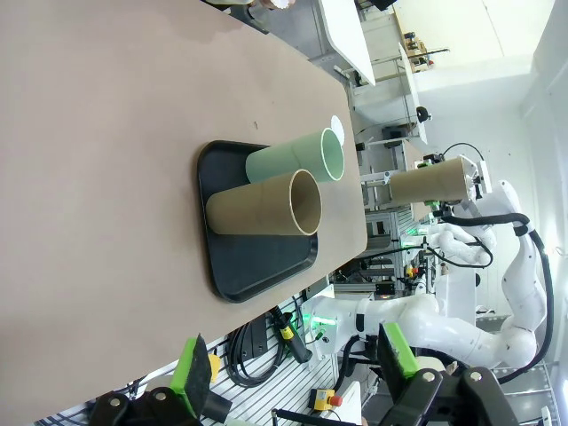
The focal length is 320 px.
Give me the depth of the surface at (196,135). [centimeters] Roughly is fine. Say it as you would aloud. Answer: Forty-eight centimetres.
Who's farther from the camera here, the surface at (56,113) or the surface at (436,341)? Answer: The surface at (436,341).
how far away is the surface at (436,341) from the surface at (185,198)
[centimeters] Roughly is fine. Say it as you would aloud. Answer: Seventy-three centimetres.
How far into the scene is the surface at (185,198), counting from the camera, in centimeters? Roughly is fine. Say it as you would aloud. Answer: Forty-five centimetres.
